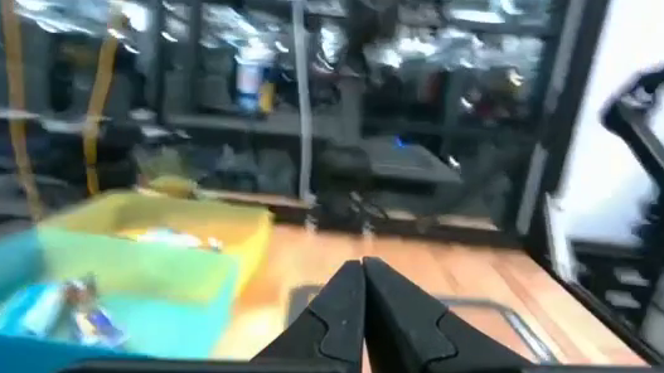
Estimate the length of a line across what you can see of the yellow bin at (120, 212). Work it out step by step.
Real size ≈ 26.8 cm
Edge pixels: (98, 196), (265, 256)
Size in pixels = √((265 - 98)² + (256 - 196)²) = 177 px
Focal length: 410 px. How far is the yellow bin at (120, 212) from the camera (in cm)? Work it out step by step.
Distance from the camera = focal length × real size / size in pixels = 410 × 26.8 / 177 = 62.1 cm
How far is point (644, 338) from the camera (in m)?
0.499
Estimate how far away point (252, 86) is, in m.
1.288
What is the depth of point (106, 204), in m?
0.618
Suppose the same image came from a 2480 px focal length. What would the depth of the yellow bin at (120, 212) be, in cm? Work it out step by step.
Distance from the camera = focal length × real size / size in pixels = 2480 × 26.8 / 177 = 375.5 cm
